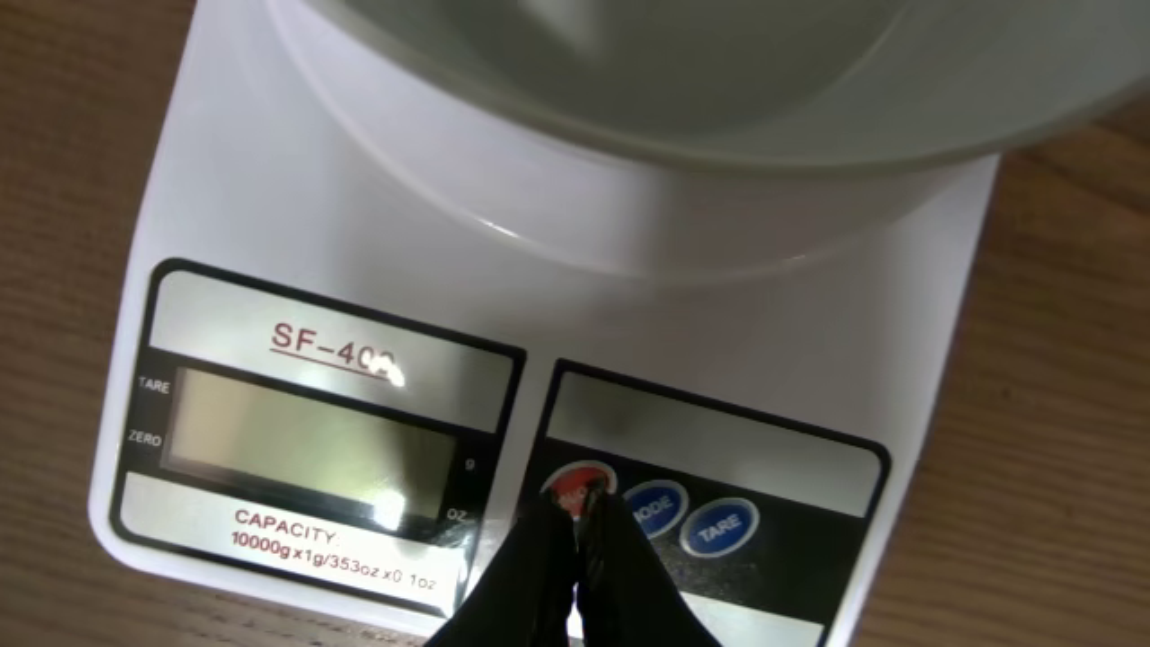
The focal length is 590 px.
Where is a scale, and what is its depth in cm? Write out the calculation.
Pixel: (385, 371)
Opposite edges: (127, 269), (920, 445)
Size in the image = sqrt((920 - 127)^2 + (445 - 269)^2) = 812 px
Actual size ≈ 15.2 cm
Distance from the camera = focal length * actual size / size in the image = 590 * 15.2 / 812 = 11.0 cm
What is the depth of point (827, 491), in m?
0.114
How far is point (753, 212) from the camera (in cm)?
10.1
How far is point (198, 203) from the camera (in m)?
0.103
